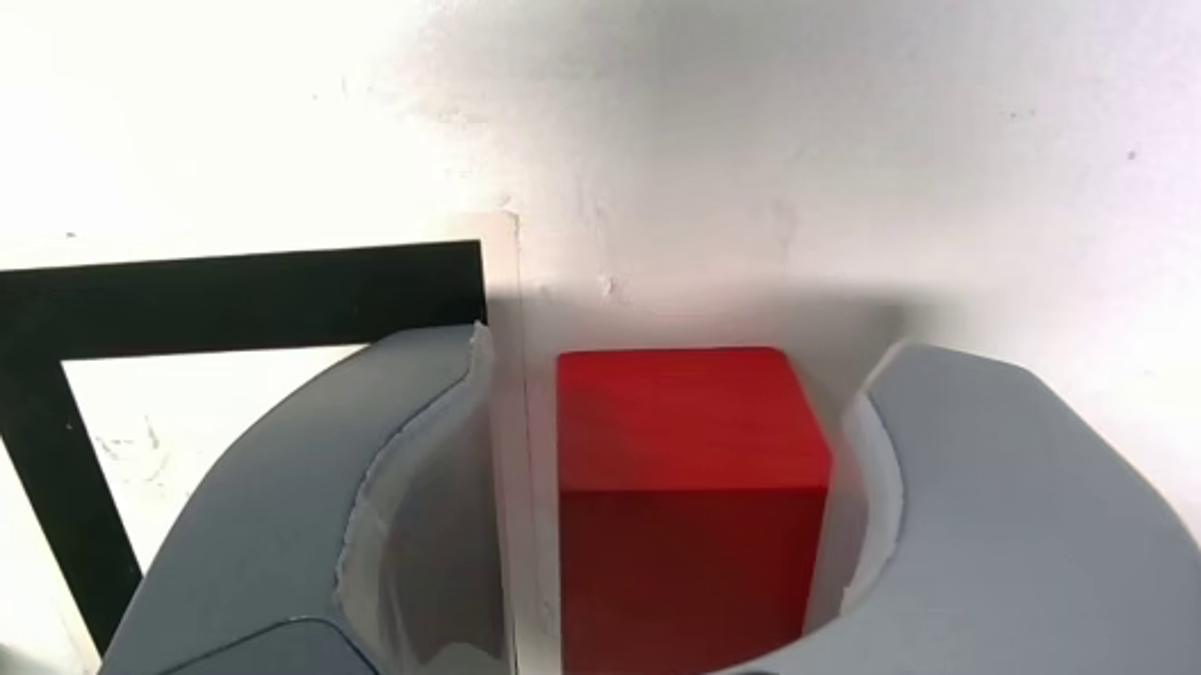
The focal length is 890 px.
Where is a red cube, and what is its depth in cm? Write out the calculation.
Location: (693, 450)
Opposite edges: (559, 516), (823, 510)
Apparent size = √((823 − 559)² + (516 − 510)²) = 264 px
True size ≈ 3.6 cm
Distance from the camera = focal length × true size / apparent size = 890 × 3.6 / 264 = 12.1 cm
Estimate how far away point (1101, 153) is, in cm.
13.5
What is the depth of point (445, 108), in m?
0.136
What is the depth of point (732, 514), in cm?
12.2
